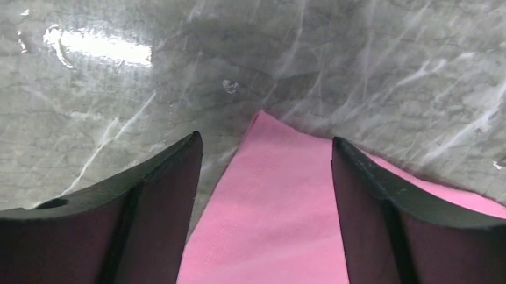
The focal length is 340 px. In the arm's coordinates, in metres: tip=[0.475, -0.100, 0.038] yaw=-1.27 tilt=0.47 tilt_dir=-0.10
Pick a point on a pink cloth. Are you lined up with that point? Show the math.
Pink cloth: at (264, 249)
Spot straight below the gripper: (258, 118)
Offset right in the picture ≈ 0.002 m
Offset up in the picture ≈ -0.095 m
Picture right, in the arm's axes = (cos(yaw), sin(yaw)) = (cos(-1.27), sin(-1.27)) = (0.296, -0.955)
Picture up, in the arm's axes = (-sin(yaw), cos(yaw)) = (0.955, 0.296)
Move = offset right × picture right + offset up × picture up = 0.002 × (0.296, -0.955) + (-0.095) × (0.955, 0.296) = (-0.090, -0.030) m
Goal = tip + move = (0.475, -0.100) + (-0.090, -0.030) = (0.385, -0.130) m
Length of the move = √((-0.090)² + (-0.030)²) = 0.095 m
Lined up (within 0.02 m)? 0.095 ≥ 0.02, so no
